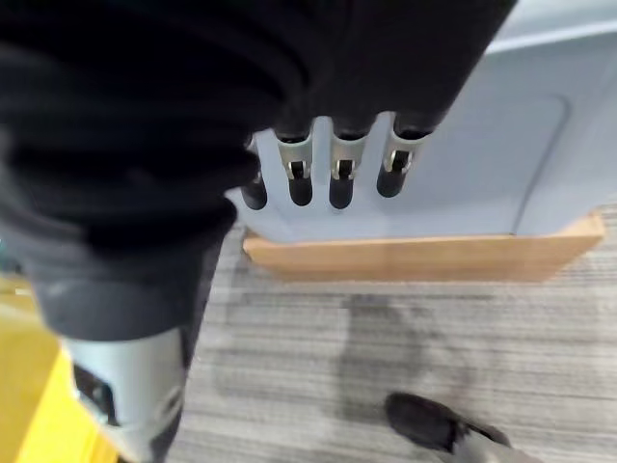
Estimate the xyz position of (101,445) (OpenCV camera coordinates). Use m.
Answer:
(-0.284, 0.294, 0.449)

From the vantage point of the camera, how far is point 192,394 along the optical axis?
25.05 inches

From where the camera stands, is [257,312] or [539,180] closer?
[539,180]

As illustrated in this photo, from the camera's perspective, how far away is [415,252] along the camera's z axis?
45.4 cm

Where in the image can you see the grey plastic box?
(502, 144)

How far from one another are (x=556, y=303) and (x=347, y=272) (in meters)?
0.34

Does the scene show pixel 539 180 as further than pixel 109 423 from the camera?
Yes

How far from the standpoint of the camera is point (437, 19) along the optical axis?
2.57 inches

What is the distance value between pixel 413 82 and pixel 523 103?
6.76 inches

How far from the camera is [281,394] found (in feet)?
1.90

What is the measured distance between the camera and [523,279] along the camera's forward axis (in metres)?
0.51

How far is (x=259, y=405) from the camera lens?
0.58 meters

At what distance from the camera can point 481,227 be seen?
363 mm

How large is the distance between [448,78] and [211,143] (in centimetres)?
7.0

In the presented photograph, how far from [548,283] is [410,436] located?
0.34 metres

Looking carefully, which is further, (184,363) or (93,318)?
(184,363)

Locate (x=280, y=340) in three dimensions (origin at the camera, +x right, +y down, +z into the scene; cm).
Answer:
(-2.8, 19.1, 62.0)

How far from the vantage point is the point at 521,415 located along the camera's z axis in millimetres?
462
